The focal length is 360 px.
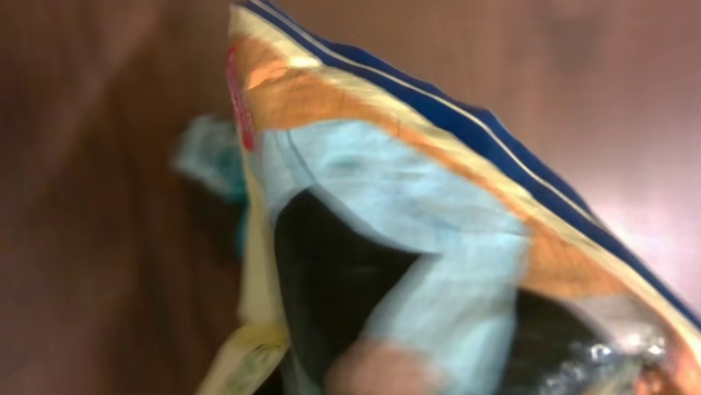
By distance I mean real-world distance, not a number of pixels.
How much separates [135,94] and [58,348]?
14.8 cm

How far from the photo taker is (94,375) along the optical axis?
198 millimetres

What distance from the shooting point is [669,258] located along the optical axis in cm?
21.3

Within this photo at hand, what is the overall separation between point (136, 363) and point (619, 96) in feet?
1.046

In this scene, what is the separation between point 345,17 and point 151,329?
0.207 meters

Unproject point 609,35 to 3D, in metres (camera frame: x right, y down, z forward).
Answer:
(0.156, -0.098, 0.215)

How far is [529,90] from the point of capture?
0.693 ft

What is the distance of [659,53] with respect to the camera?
21.6cm

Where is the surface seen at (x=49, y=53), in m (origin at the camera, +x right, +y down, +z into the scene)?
(-0.169, -0.081, 0.200)

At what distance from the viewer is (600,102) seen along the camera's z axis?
21.4cm

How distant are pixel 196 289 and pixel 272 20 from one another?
0.157 metres

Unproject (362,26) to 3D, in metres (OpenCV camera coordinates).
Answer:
(0.007, -0.099, 0.208)

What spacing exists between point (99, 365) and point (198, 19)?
0.201 metres

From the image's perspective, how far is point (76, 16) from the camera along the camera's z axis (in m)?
0.201

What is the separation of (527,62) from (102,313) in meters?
0.281

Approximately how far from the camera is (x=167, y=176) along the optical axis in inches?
7.89

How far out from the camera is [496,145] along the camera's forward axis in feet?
0.692

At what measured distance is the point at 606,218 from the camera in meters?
0.212
